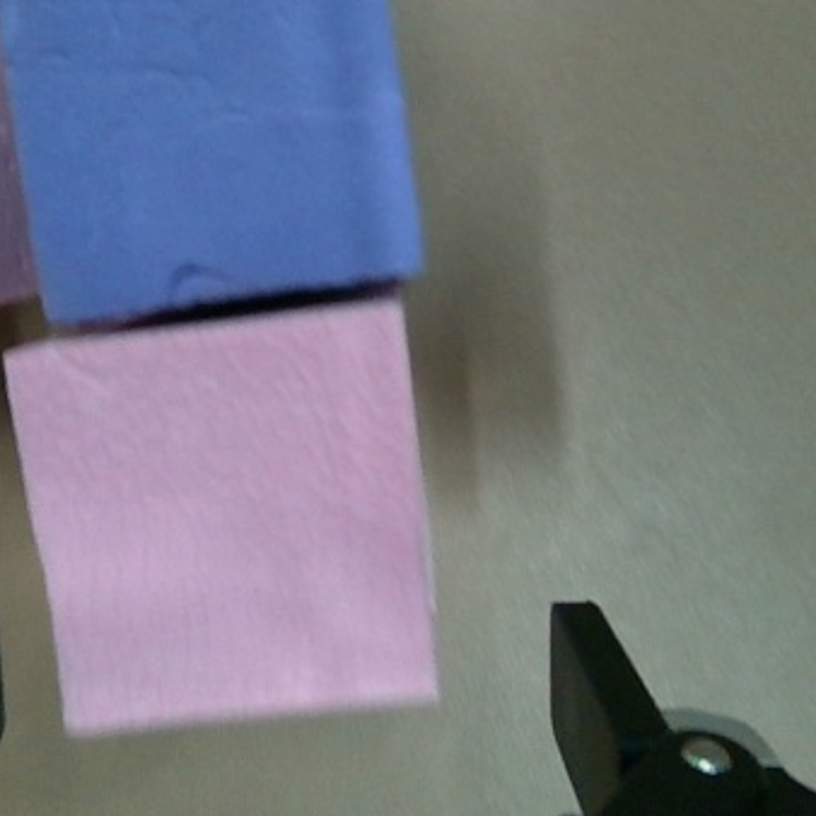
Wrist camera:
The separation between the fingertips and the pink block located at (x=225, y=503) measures 3.6cm.
